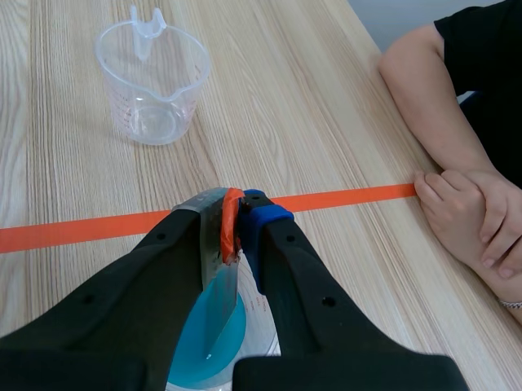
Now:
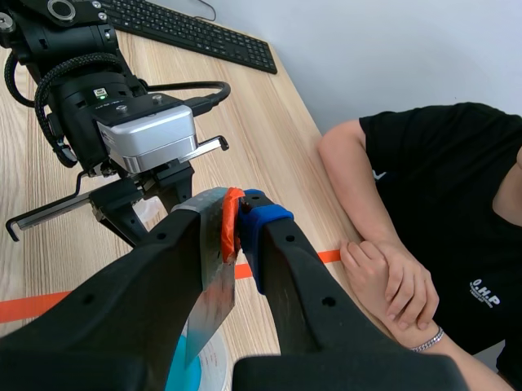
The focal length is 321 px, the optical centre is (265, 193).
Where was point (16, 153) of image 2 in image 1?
[17, 64]
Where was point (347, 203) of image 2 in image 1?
[421, 128]
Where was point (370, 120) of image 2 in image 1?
[451, 20]
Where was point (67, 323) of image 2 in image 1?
on the gripper
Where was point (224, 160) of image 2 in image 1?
[267, 79]
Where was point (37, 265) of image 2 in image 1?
[43, 190]
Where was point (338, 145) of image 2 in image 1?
[408, 57]
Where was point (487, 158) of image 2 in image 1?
out of view
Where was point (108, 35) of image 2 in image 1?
out of view
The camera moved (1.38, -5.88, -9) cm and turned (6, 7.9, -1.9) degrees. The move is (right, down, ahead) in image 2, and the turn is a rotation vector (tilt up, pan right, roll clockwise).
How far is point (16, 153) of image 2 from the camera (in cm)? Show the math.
Match in image 1: (17, 64)
Lens distortion: too large to triangulate
Depth by eye: about 38.3 cm
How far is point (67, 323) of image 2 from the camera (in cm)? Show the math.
Match in image 1: it moves with the camera, so can't triangulate
Depth by eye: about 5.6 cm
